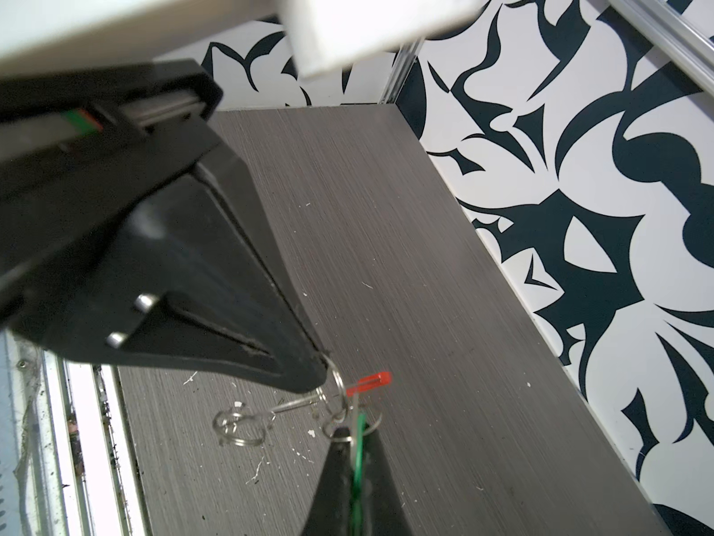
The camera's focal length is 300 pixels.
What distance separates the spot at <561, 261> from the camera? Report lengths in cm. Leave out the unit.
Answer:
61.1
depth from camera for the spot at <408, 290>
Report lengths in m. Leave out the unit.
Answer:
0.576
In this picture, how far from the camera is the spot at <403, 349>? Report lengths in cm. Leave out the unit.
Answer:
51.6
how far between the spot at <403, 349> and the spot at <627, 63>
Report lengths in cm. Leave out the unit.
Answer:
54.6
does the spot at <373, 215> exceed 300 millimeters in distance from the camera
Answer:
yes
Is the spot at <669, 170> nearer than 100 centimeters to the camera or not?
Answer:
yes
